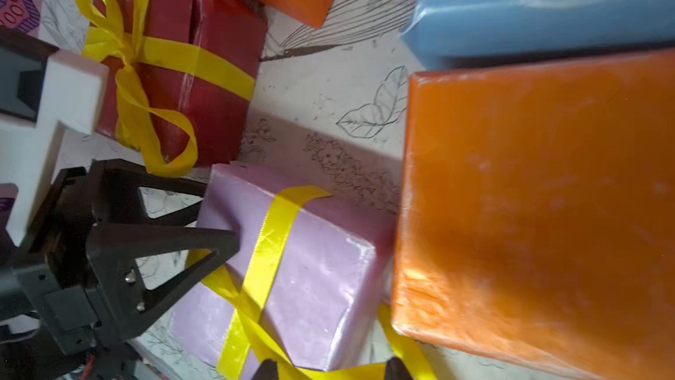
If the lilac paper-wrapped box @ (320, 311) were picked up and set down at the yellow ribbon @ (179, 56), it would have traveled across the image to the left.
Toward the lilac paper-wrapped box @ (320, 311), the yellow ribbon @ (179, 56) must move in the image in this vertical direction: down.
